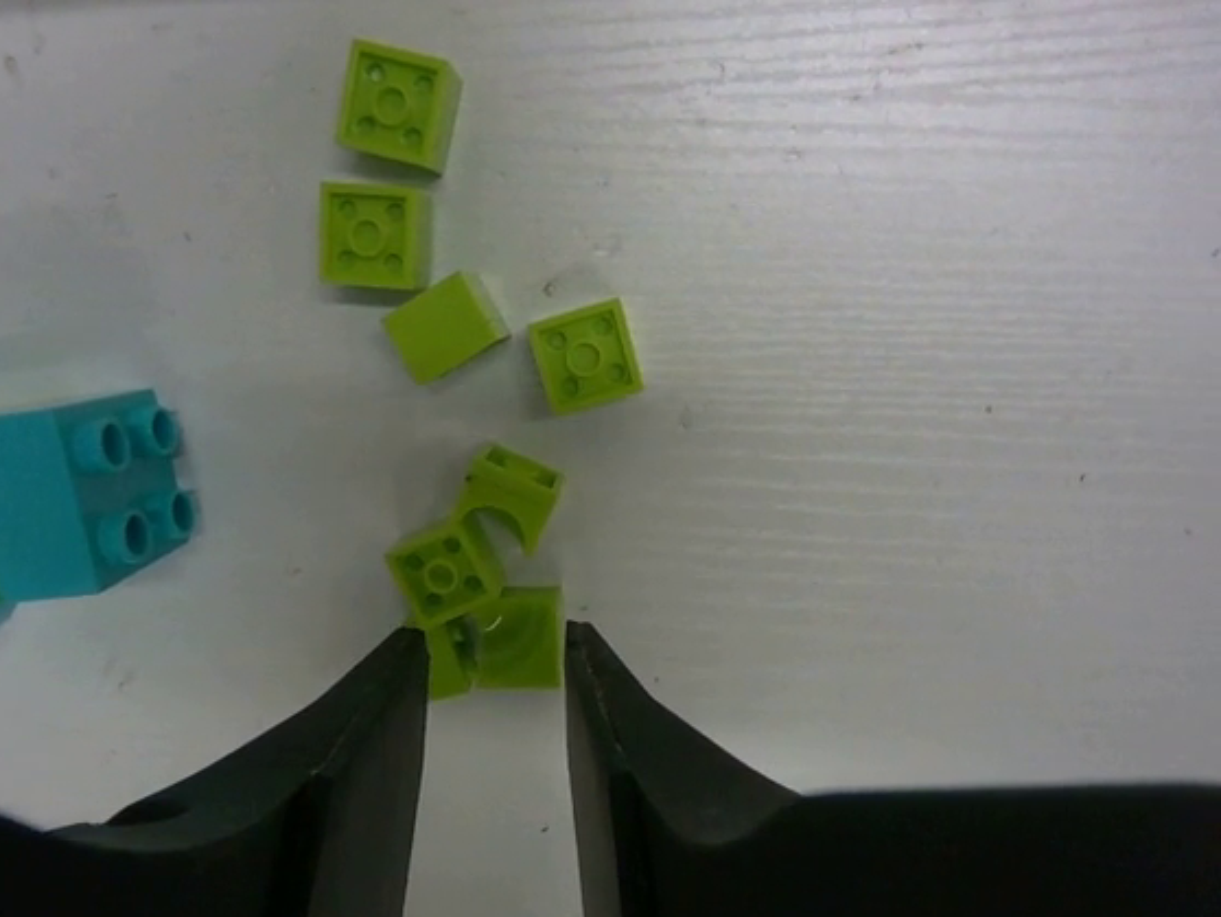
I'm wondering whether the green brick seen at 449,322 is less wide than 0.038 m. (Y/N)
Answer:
Y
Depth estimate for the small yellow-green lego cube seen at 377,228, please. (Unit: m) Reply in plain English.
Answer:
The distance from the camera to the small yellow-green lego cube seen at 377,228 is 0.142 m.
